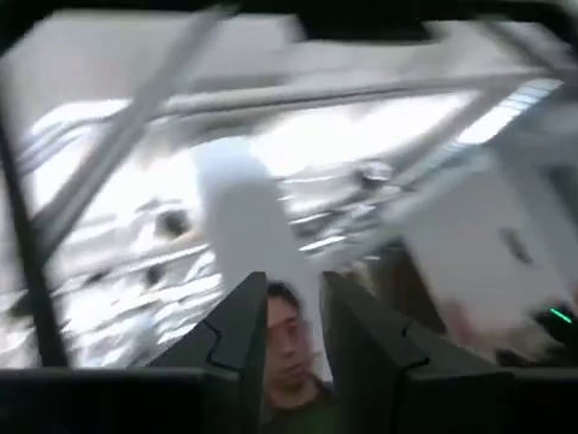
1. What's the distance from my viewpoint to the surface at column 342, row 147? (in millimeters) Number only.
3986
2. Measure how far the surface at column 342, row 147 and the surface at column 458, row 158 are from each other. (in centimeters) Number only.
168.1
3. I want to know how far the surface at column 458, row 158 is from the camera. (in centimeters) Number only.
478.7
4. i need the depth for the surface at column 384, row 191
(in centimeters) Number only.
500.1
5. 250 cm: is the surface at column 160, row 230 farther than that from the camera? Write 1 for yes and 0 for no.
1
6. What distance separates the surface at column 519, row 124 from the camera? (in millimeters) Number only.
4681
